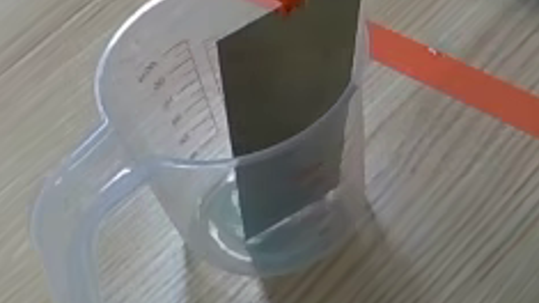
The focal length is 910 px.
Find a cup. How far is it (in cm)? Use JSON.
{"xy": [166, 99], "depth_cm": 34.9}
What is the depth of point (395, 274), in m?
0.338
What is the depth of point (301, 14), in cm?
26.0
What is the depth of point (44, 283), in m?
0.371
